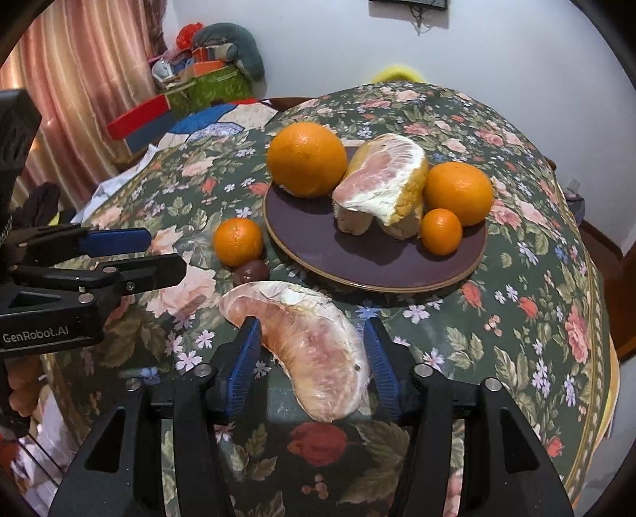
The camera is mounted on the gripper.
### How far is point x=226, y=64 from me, looking through this camera? Tell me briefly.
Close to 43.2in.

### Next: point x=289, y=367 or point x=287, y=83, which is closer to the camera? Answer in a sentence.
Point x=289, y=367 sits closer.

### Measure point x=226, y=64 to point x=287, y=83, straight line. Tell me briefly.
Looks like 16.8in.

### How far is point x=376, y=135 to point x=150, y=89? Tell me briefly.
Estimated: 66.0in.

### i need the depth for point x=150, y=89
Tell me briefly.
Approximately 41.8in.

